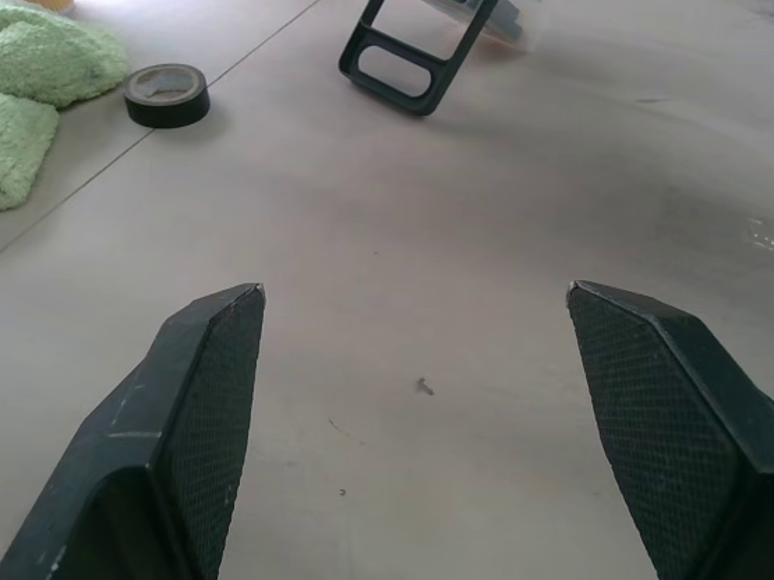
object width the black tape roll near (165, 96): 5 cm.
camera range to the green cloth near (10, 62): 30 cm.
range to the black tape roll near (165, 96): 33 cm.
